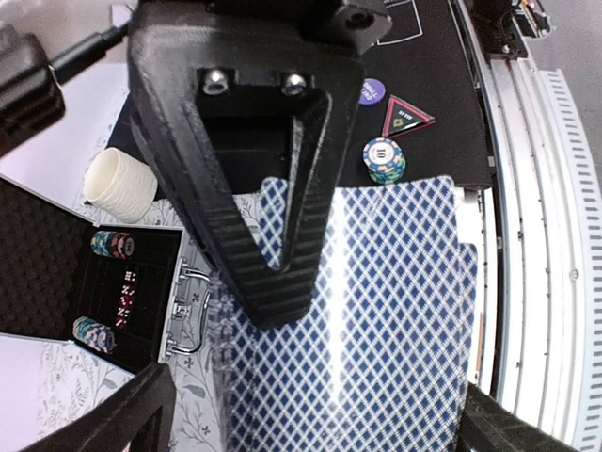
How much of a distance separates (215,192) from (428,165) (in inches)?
12.20

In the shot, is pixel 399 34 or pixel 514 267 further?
pixel 399 34

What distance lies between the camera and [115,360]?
1.196ft

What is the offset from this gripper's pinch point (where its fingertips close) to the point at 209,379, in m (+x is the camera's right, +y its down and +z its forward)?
(-0.106, 0.135, 0.245)

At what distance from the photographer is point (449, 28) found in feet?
1.240

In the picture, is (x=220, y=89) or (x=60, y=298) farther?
(x=60, y=298)

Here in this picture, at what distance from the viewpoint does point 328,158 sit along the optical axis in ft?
0.291

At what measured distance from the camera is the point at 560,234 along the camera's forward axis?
0.847 feet

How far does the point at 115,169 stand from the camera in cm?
44.0

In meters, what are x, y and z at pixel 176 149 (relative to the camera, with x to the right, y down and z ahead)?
(-0.028, -0.017, 0.070)

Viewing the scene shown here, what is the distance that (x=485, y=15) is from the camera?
1.161 ft

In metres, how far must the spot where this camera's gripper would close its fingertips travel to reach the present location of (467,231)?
0.289

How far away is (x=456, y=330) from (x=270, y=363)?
51 mm

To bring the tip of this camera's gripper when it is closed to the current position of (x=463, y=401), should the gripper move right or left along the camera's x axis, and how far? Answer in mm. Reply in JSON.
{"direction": "right", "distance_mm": 42}

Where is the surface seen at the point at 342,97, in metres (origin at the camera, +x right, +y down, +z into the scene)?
(0.013, -0.036, 0.087)

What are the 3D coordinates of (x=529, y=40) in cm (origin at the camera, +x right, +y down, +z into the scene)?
(34.5, -27.0, 34.0)

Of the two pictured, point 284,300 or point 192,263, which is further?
point 192,263

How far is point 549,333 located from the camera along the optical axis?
233 mm

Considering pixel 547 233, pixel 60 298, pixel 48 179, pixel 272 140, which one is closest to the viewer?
pixel 272 140

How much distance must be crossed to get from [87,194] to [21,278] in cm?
16.1

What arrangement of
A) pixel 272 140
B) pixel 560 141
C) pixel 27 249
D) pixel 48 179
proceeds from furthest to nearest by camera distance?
pixel 48 179
pixel 27 249
pixel 560 141
pixel 272 140

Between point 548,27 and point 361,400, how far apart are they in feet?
1.900

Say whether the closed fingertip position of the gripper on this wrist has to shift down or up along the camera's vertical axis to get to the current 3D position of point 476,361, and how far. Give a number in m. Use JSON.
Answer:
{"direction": "down", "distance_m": 0.089}

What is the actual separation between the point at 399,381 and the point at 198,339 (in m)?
0.330

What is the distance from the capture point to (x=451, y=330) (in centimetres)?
7.4

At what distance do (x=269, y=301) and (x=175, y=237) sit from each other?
342mm

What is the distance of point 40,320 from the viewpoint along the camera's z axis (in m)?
0.351
